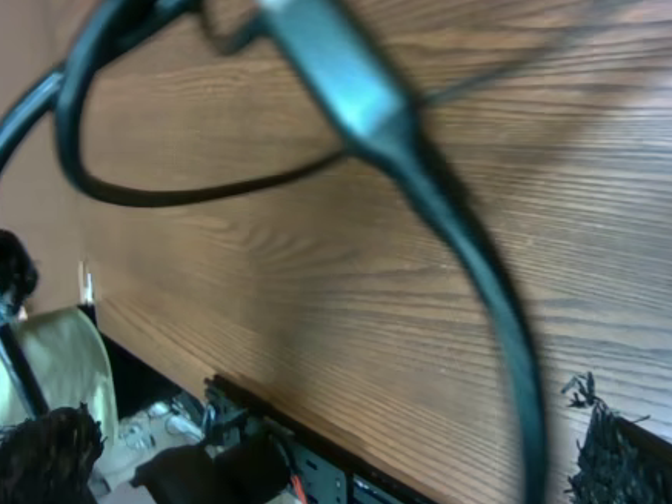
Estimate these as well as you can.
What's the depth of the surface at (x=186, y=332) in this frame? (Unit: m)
0.675 meters.
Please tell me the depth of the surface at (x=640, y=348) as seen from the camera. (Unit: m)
0.281 meters.
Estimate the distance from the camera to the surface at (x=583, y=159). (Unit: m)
0.282 meters.
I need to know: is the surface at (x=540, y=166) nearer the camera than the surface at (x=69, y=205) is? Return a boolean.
True
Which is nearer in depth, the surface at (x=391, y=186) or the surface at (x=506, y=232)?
The surface at (x=506, y=232).
